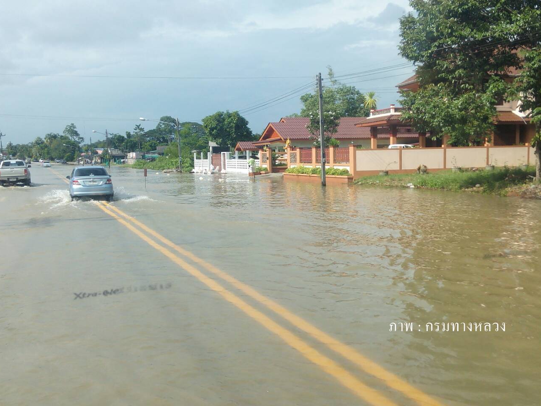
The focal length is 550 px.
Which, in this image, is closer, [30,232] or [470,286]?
[470,286]

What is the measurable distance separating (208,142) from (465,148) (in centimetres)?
4390

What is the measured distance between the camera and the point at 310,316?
5.99m

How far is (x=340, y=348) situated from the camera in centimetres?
501

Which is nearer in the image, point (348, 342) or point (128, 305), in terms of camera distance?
point (348, 342)

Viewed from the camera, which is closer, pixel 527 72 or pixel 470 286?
pixel 470 286

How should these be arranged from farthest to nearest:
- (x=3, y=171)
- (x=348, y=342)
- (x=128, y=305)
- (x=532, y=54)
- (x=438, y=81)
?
(x=3, y=171) → (x=438, y=81) → (x=532, y=54) → (x=128, y=305) → (x=348, y=342)

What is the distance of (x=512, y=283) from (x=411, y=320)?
2285 millimetres

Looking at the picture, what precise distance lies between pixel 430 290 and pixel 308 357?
2828 mm

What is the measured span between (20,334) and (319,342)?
303 centimetres

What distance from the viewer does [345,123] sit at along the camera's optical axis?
56081 mm

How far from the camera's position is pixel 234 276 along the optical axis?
26.2 ft

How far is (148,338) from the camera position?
5.33 meters

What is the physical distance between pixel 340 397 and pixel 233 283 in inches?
144

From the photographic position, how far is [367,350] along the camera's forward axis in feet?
16.3

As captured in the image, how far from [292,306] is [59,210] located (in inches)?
524

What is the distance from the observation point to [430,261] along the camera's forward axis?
884 centimetres

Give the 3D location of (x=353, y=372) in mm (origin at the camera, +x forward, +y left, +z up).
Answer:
(4475, -671, -1376)

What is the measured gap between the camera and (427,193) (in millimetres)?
23249

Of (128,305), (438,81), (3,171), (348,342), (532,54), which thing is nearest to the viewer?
(348,342)

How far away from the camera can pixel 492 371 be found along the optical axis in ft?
14.7

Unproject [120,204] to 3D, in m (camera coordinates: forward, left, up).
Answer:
(19.44, 5.36, -0.07)

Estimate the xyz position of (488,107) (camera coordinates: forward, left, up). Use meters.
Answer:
(20.28, -7.97, 3.51)
